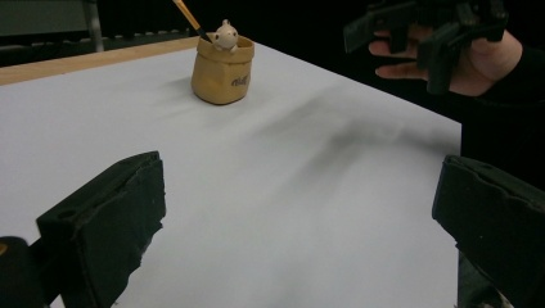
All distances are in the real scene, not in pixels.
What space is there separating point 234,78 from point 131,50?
11.13 inches

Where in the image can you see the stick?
(188, 14)

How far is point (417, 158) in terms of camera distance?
0.378 metres

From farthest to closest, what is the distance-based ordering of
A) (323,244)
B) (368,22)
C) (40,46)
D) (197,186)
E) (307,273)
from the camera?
(40,46), (368,22), (197,186), (323,244), (307,273)

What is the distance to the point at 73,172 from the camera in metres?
0.242

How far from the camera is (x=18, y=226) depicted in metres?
0.194

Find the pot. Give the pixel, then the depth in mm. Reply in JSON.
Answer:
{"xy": [221, 76], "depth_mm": 362}

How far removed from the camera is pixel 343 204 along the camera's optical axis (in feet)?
0.910

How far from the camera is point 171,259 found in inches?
7.76

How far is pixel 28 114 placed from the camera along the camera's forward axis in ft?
0.951

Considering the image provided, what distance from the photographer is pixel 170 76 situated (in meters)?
0.429

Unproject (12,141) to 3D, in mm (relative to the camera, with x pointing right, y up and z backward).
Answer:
(-240, 12, -255)

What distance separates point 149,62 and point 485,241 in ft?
1.613

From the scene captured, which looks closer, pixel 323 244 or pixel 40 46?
pixel 323 244

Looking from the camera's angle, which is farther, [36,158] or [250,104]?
[250,104]

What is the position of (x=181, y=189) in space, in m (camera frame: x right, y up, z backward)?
(-0.082, -0.032, -0.252)

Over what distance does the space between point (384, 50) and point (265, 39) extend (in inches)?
19.20

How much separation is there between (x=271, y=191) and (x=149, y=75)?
28.2 centimetres

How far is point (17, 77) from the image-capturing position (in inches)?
14.96
